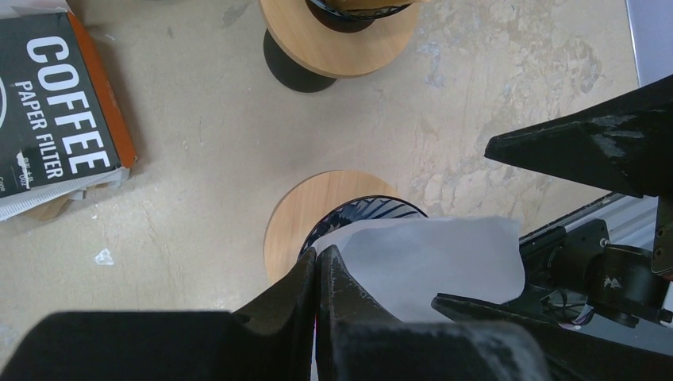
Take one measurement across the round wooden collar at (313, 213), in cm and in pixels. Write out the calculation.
Physical size ~ 9.5 cm
Edge pixels: (264, 248), (370, 175)
Apparent size = sqrt((370 - 264)**2 + (248 - 175)**2) = 129 px
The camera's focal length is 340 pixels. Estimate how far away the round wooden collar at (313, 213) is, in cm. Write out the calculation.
Distance = focal length * physical size / apparent size = 340 * 9.5 / 129 = 25.0 cm
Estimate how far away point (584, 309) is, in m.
0.463
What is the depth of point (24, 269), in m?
0.317
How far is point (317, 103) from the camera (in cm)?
38.5
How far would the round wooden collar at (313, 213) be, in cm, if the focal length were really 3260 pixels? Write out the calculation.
Distance = focal length * physical size / apparent size = 3260 * 9.5 / 129 = 240.1 cm
